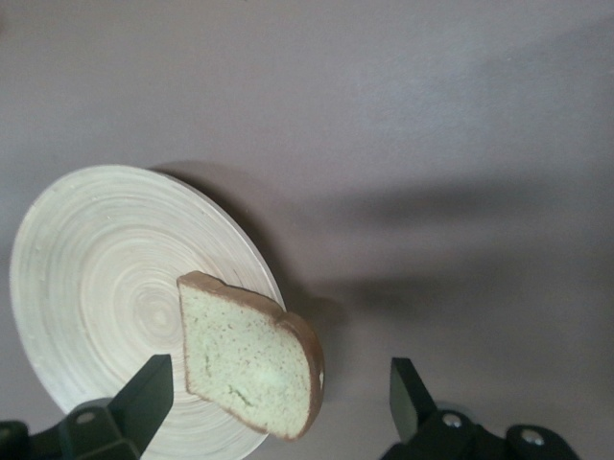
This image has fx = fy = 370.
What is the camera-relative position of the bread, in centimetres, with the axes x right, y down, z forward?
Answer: (-4.3, 9.9, 29.1)
